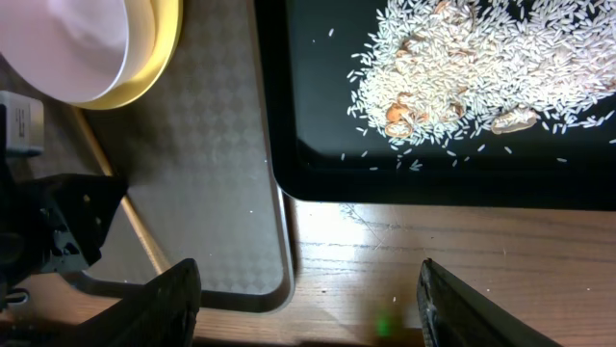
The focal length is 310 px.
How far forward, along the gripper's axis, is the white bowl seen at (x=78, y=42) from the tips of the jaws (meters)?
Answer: Approx. 0.212 meters
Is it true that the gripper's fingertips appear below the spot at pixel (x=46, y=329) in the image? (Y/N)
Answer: N
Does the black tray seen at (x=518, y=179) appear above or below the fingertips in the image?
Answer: Above
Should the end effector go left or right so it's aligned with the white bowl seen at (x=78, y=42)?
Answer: Left
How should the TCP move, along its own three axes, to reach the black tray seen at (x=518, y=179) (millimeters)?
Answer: Right: 157 millimeters, down: 29 millimeters, forward: 136 millimeters
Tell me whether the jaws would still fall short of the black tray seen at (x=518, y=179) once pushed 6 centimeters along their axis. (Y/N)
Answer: Y
